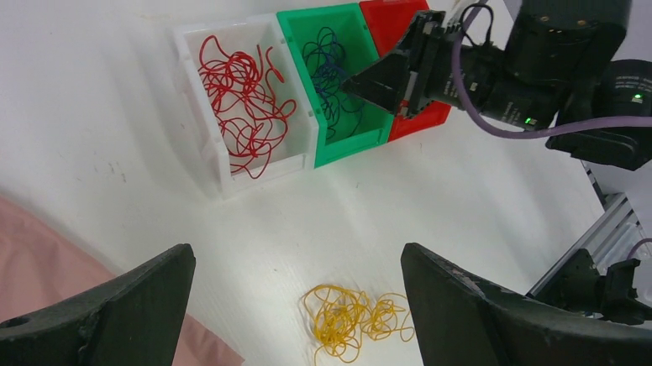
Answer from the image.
How much space is there between your fingertips and the white bin located at (247,33) (millimeters)? Answer: around 333 mm
Does the pink cloth located at (14,269) sit on the left-hand side of the gripper in this picture? Yes or no? Answer: yes
What's the distance to the pink cloth located at (14,269) from the camera position (millimeters)? Answer: around 331 mm
